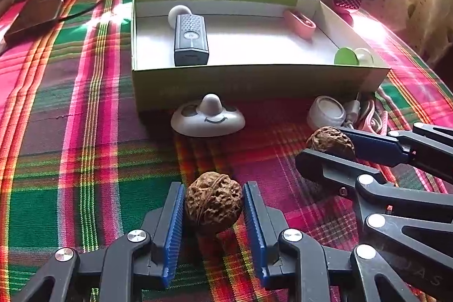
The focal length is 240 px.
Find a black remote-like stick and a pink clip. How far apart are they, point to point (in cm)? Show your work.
Black remote-like stick: pixel (192, 44), depth ≈ 18.1 cm
Pink clip: pixel (297, 21), depth ≈ 25.8 cm
Gap across the image ≈ 13.1 cm
Depth gap = 25.8 - 18.1 = 7.7 cm
Total distance = sqrt(gap across the image^2 + depth gap^2) = sqrt(13.1^2 + 7.7^2) = 15.2 cm
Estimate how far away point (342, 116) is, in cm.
16.0
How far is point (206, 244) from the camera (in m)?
0.114
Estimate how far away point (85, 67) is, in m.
0.188
